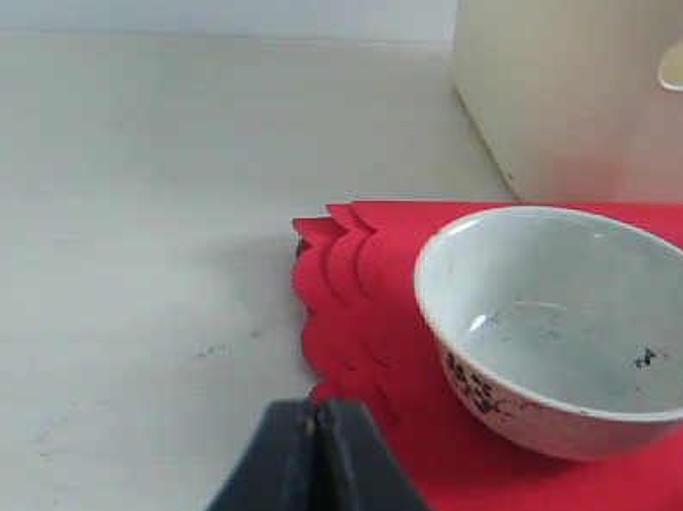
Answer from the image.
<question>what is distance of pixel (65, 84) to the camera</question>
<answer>about 0.581 m</answer>
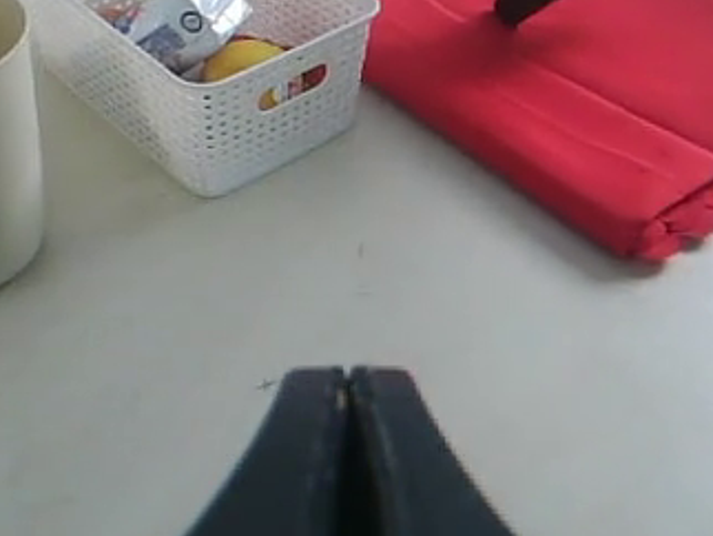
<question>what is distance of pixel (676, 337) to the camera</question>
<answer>about 0.586 m</answer>
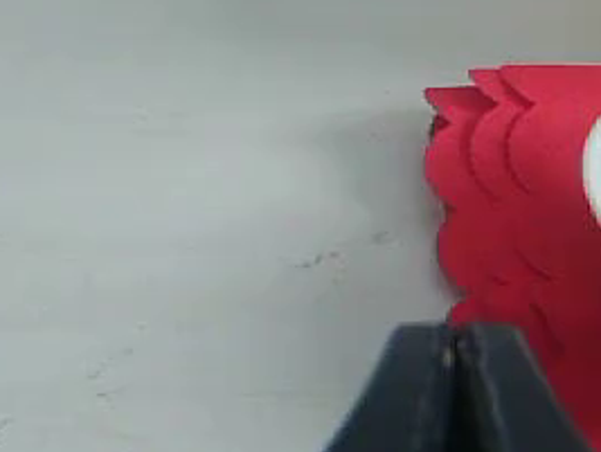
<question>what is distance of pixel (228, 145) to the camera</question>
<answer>about 0.437 m</answer>
